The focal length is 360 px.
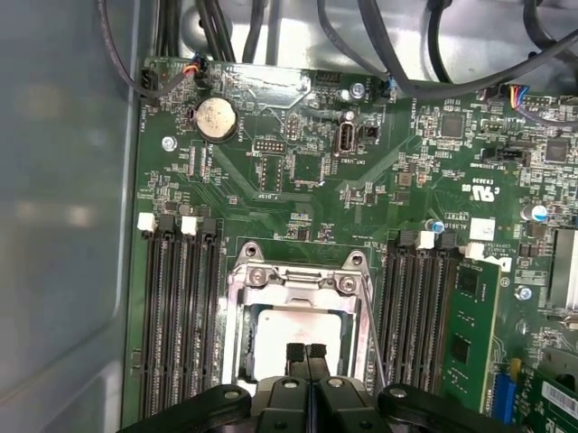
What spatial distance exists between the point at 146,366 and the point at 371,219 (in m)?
0.142

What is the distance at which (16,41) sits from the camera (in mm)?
101

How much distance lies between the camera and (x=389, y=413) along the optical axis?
0.106m

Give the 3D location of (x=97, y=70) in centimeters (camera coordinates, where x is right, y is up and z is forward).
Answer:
(-7.7, 6.1, 14.5)

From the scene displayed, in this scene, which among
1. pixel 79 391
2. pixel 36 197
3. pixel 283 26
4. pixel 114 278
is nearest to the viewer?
pixel 36 197

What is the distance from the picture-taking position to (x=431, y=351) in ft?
0.625

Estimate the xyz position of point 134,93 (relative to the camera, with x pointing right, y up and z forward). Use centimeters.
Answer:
(-7.6, 6.3, 17.7)

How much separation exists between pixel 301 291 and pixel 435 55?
145 millimetres

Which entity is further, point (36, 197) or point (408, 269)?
point (408, 269)

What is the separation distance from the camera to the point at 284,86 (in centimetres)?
18.4

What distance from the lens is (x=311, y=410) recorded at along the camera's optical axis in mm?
111

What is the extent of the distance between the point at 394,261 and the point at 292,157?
0.076 metres

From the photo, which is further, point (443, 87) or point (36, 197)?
point (443, 87)

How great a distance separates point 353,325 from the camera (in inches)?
7.40

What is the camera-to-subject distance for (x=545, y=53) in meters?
0.170

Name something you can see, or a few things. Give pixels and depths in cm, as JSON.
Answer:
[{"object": "green motherboard", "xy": [298, 207], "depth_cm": 18.8}, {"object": "cpu cover", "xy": [298, 282], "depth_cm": 18.4}]

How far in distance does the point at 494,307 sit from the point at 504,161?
0.261 feet

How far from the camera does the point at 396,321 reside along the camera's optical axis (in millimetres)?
191
